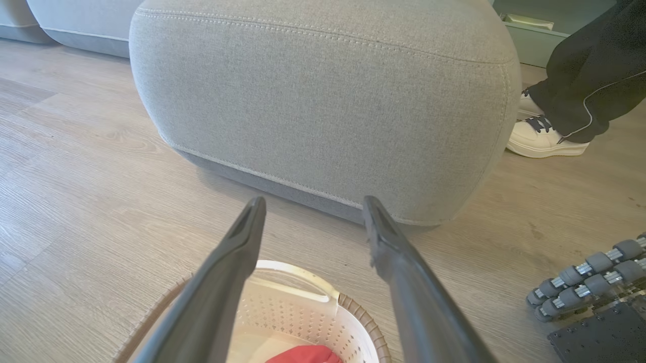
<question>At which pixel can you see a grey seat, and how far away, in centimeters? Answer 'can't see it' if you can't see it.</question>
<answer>323,111, 29.6 centimeters</answer>
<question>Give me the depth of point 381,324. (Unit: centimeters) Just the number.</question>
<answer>36.2</answer>
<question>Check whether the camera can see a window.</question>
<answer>no</answer>
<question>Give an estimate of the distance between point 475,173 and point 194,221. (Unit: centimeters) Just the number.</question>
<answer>47.4</answer>
